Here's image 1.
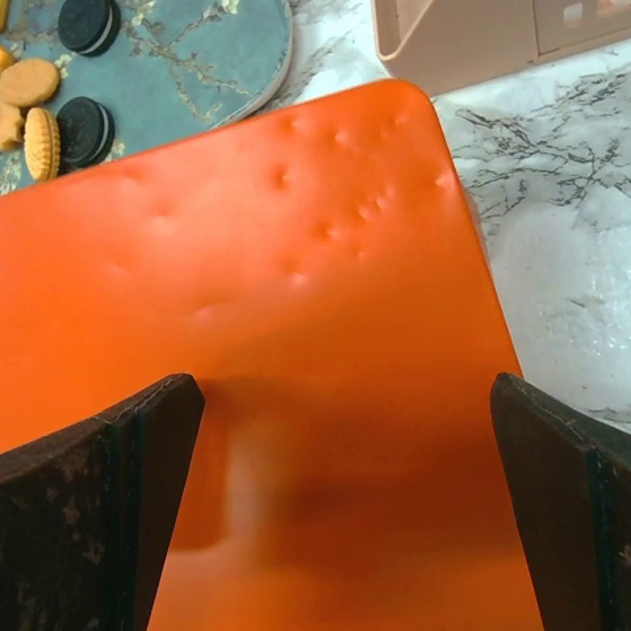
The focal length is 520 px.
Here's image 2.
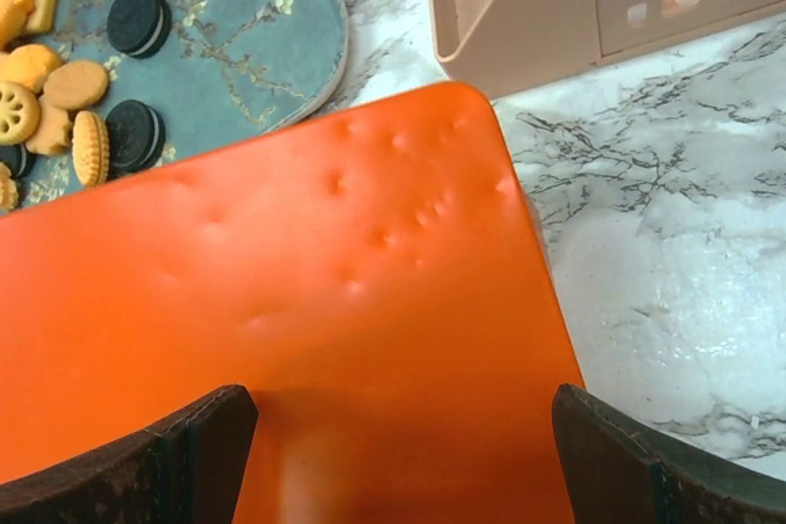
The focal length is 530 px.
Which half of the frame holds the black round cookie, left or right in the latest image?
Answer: left
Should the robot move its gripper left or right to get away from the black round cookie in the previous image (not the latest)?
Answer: right
